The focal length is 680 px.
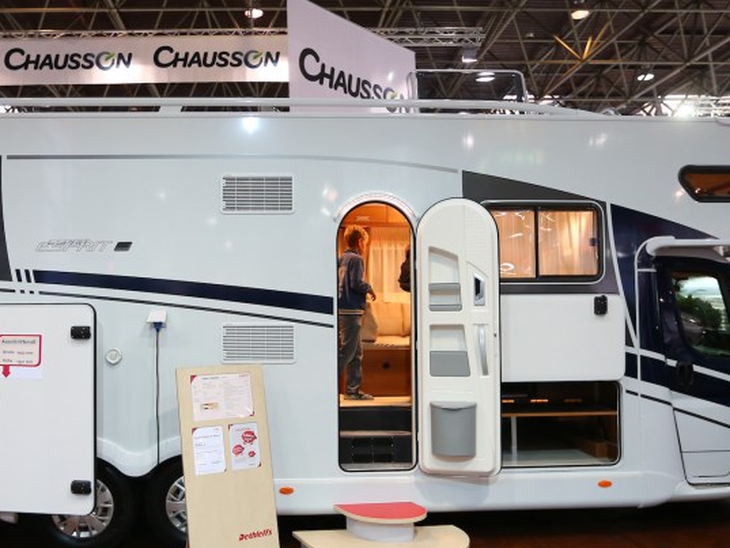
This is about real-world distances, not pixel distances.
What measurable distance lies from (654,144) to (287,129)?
7.69ft

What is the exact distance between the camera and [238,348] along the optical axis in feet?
13.2

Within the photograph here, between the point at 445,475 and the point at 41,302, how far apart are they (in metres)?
2.64

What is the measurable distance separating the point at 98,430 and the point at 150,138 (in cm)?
178

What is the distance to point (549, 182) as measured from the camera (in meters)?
4.42

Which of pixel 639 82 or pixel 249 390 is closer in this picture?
pixel 249 390

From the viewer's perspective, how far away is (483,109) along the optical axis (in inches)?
172

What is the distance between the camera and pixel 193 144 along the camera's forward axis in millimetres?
4104

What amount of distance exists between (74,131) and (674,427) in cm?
418

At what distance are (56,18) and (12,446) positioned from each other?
956 centimetres

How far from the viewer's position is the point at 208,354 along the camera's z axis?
4.01 m

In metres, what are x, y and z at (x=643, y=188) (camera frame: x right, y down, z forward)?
(1.75, -0.54, 4.54)

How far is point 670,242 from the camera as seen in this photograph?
451 cm

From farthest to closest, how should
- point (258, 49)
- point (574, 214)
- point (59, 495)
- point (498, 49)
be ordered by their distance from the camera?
point (498, 49) > point (258, 49) > point (574, 214) > point (59, 495)

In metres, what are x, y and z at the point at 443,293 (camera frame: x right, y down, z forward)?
(0.47, 0.12, 4.18)

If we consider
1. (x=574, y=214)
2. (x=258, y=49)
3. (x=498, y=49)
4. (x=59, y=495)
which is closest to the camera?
(x=59, y=495)

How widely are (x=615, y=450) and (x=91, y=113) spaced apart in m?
3.97

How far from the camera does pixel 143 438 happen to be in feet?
12.9

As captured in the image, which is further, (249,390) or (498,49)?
(498,49)

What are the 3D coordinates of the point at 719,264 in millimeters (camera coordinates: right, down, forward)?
(2351, -56, 4796)

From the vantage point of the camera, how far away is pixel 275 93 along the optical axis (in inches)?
547

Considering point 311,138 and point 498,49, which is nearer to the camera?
point 311,138

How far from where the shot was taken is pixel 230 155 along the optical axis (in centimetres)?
411
